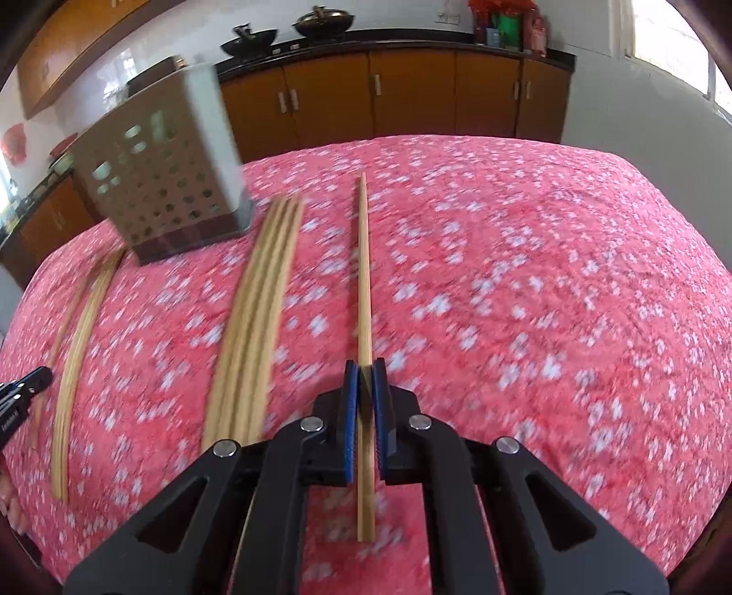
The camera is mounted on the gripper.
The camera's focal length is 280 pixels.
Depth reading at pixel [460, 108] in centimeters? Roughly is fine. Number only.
112

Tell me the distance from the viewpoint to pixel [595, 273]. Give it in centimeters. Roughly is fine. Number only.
15

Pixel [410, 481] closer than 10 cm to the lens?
yes

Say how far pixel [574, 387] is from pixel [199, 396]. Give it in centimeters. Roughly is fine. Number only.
19

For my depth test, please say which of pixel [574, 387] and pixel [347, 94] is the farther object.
pixel [347, 94]

